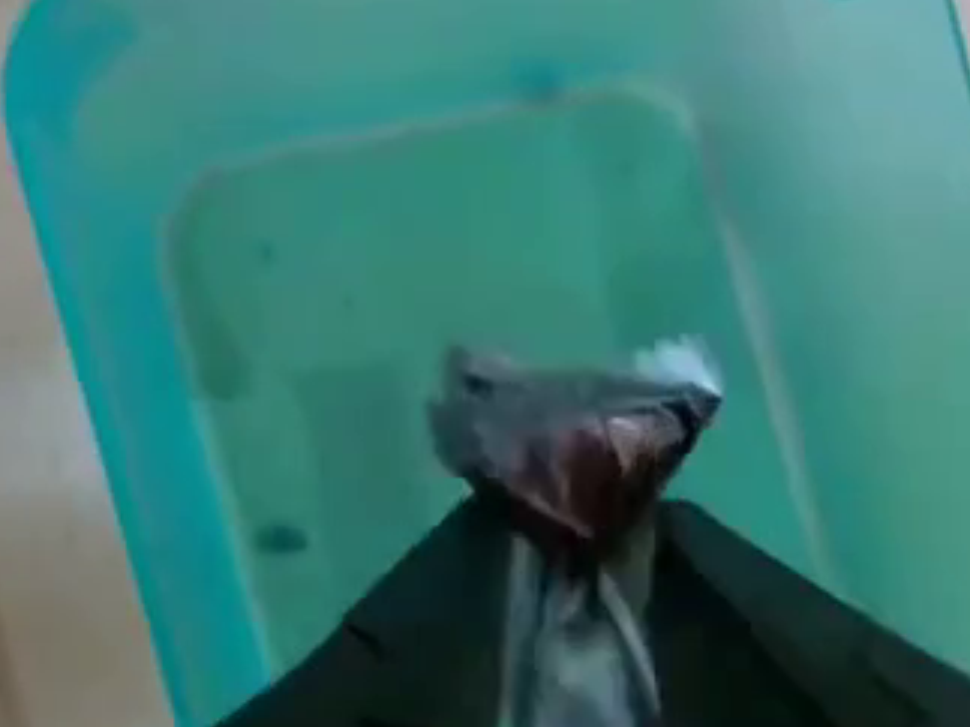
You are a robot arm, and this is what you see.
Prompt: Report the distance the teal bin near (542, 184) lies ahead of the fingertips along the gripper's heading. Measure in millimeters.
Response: 95 millimeters

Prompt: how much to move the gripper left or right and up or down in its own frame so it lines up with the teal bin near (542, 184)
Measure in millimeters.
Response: Left by 4 millimeters; up by 26 millimeters

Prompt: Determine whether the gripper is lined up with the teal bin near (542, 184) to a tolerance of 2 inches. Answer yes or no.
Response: Yes

